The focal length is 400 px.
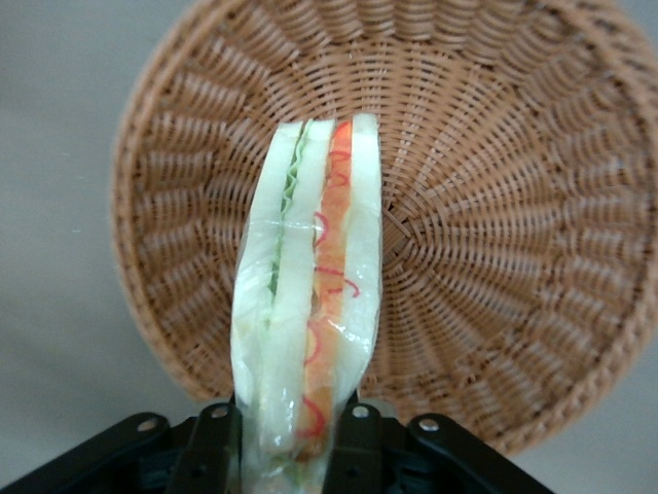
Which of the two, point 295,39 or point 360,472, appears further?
point 295,39

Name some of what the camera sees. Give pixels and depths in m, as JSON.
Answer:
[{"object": "basket", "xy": [494, 248], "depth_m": 0.239}]

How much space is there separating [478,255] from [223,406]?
17.8 cm

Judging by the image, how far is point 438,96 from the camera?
0.222 meters

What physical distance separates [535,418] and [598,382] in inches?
1.54

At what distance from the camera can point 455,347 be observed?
0.262m

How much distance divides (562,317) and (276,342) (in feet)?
0.611

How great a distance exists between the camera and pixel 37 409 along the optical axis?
1.079 ft

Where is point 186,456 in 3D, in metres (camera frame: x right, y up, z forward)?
(-0.033, -0.047, 0.091)

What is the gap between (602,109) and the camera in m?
0.188

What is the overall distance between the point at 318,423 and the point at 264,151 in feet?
0.542

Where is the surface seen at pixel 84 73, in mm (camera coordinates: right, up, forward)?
(-156, 113, 250)

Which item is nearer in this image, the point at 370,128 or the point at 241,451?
the point at 241,451

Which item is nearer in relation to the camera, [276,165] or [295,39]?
[276,165]

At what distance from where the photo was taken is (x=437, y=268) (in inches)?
9.77

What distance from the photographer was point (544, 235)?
9.25 inches

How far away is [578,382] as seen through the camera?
21.6cm

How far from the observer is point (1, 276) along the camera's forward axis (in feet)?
0.975
